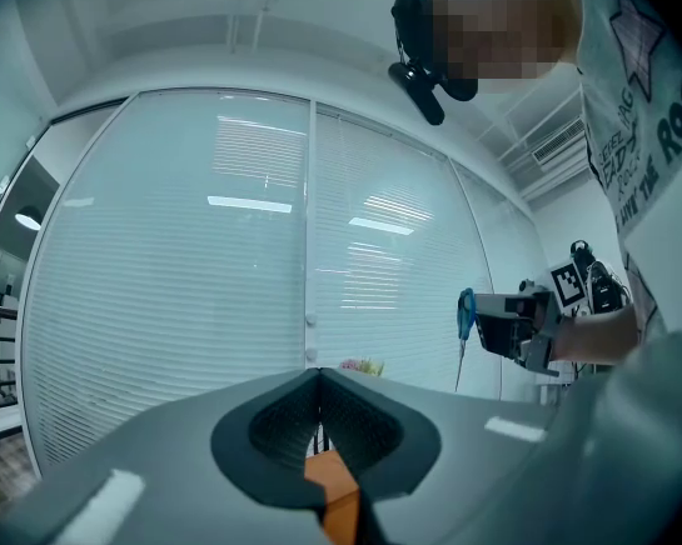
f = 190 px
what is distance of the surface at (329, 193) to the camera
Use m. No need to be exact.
0.74 metres.
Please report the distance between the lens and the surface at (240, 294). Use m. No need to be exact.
0.49 metres.
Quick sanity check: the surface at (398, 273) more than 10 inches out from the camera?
Yes.
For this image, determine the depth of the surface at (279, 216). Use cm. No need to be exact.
61 centimetres.
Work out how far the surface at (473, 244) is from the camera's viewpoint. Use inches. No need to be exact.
42 inches.
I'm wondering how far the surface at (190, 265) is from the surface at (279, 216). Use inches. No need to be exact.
13 inches.
